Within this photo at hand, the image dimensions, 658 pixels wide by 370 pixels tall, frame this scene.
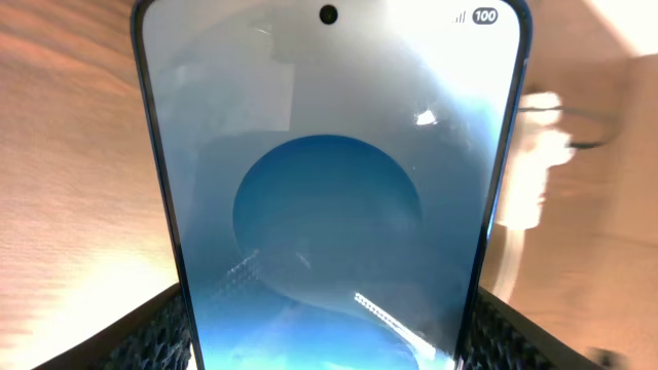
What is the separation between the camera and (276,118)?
0.071 metres

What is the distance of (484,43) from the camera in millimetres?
65

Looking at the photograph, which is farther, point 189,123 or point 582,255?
point 582,255

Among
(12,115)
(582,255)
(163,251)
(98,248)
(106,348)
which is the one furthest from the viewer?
(582,255)

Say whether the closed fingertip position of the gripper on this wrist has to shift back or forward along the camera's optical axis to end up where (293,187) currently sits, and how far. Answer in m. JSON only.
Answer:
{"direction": "back", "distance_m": 0.019}

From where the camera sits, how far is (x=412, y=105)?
0.227ft

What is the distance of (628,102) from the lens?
726mm

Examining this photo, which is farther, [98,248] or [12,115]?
[98,248]

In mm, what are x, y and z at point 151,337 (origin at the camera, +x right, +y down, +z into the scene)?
(-39, 33, 72)

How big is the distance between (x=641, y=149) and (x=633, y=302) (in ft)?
1.372

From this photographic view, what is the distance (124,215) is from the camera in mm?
247

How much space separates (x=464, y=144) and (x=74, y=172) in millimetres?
258

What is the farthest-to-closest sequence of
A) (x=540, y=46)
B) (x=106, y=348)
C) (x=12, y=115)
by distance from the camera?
1. (x=540, y=46)
2. (x=12, y=115)
3. (x=106, y=348)

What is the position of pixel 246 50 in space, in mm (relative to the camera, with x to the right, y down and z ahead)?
(-17, -27, 66)

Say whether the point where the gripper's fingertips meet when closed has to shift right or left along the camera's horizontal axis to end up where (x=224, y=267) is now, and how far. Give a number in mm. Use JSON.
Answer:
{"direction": "left", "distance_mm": 26}

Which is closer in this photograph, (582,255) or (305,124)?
(305,124)

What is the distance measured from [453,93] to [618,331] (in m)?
1.120

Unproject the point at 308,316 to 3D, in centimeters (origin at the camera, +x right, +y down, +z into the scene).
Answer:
(-0.6, 3.5, 8.9)

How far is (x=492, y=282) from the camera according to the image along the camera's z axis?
52.8 cm

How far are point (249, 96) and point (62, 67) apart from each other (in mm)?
225

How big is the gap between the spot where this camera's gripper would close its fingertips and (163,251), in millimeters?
216

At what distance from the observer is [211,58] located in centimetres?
6.7

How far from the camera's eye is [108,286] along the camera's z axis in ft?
0.814

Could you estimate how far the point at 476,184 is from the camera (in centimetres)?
7.5

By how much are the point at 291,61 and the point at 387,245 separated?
47 mm

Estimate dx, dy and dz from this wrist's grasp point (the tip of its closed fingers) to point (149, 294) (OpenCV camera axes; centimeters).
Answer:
(-14.4, 5.3, 16.9)

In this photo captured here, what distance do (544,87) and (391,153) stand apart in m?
0.580
